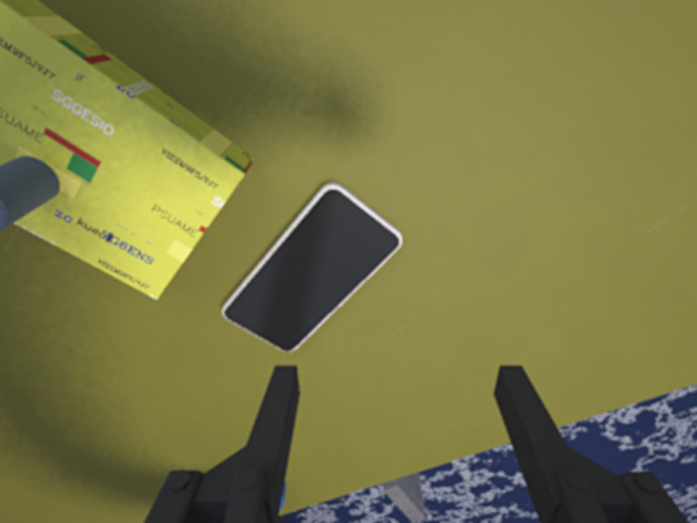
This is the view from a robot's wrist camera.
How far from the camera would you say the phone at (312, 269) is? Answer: Approximately 30.5 centimeters
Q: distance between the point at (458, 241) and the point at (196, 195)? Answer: Approximately 18.3 centimeters
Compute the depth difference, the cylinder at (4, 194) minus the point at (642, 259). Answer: Approximately -10.2 centimeters
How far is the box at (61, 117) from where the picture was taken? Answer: Approximately 22.8 centimeters
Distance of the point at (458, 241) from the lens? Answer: Approximately 30.2 centimeters
